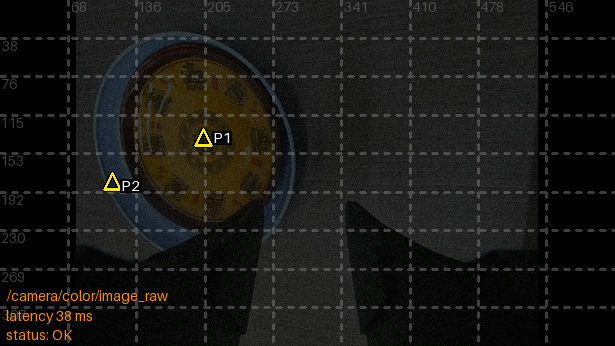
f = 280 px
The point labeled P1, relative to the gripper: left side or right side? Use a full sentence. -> The point labeled P1 lies to the gripper's left.
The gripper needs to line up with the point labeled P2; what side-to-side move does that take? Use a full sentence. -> I need to move sideways to line up with the point labeled P2, and the move is 18.7cm left.
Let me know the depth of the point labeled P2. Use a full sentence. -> In this image, the depth of the point labeled P2 is roughly 27.1cm.
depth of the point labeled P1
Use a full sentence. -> From the lens, the point labeled P1 is about 24.0cm away.
